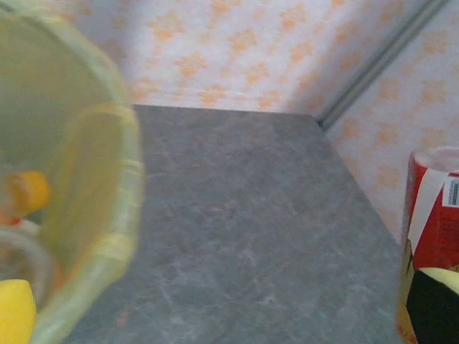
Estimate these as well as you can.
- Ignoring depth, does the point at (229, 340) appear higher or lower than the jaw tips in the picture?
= lower
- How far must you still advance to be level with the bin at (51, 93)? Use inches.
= 7.6
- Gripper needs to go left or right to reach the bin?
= left
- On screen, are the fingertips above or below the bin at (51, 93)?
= below
